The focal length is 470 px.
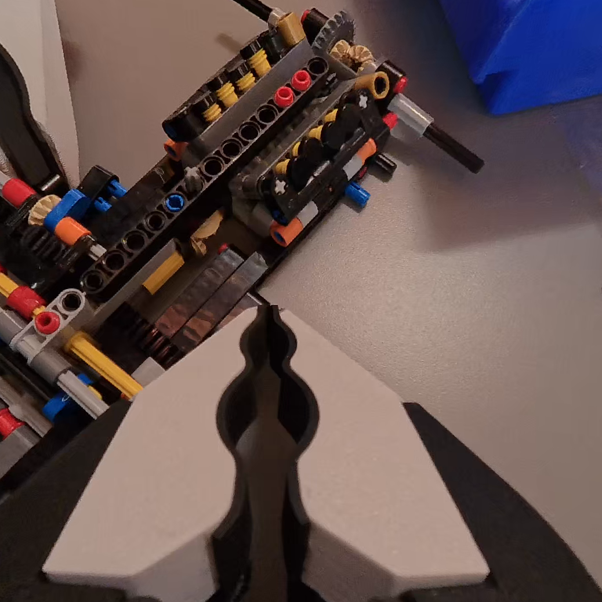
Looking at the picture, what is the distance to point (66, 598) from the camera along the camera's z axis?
54 millimetres

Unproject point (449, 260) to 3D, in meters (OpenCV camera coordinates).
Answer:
(0.051, -0.012, 0.171)

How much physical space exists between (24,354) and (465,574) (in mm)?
113

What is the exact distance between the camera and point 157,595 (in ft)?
0.192

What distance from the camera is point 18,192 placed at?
0.459ft

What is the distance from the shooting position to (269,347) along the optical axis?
5.23 inches

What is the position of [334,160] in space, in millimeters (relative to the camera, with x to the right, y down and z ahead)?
(10, -44, 162)

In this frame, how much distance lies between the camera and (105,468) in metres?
0.074

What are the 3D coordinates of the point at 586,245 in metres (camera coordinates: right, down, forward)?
(0.099, -0.017, 0.175)

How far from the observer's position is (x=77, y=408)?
127 mm

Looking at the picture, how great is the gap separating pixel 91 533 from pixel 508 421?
129 millimetres

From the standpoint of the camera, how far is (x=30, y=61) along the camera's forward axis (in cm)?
14.5

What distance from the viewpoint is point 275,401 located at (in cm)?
14.9

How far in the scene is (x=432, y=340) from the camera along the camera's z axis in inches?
6.26

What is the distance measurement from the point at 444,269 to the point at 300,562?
0.401 feet
